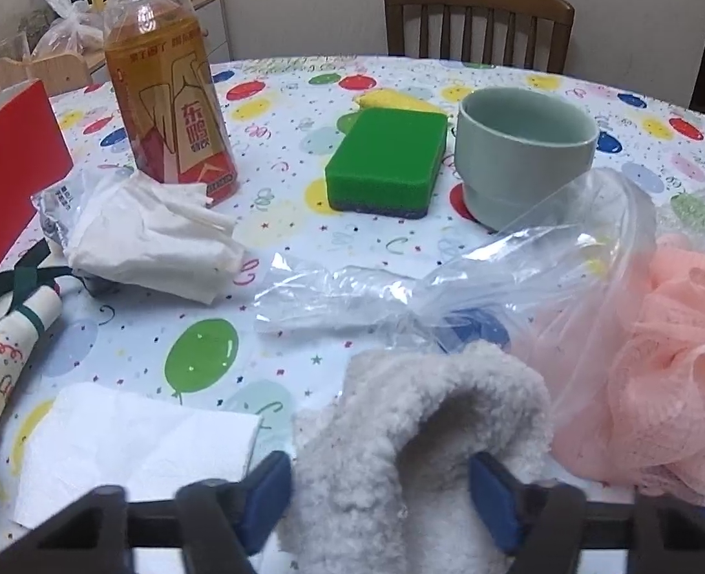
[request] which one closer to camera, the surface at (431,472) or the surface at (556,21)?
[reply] surface at (431,472)
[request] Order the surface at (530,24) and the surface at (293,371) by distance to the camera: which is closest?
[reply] surface at (293,371)
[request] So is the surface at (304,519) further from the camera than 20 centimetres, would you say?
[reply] No.
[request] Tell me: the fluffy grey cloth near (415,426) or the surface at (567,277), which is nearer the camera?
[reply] fluffy grey cloth near (415,426)
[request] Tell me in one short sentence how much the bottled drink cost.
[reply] I can't tell its price from the photo.
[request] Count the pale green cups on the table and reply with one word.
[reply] One
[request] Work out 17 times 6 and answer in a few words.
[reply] It is 102.
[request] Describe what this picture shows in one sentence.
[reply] A gripper is positioned over a fluffy grey cloth on a table with a balloon-patterned cover, surrounded by items such as a bottled drink, a green sponge, crumpled tissue, a clear plastic bag and pink mesh.
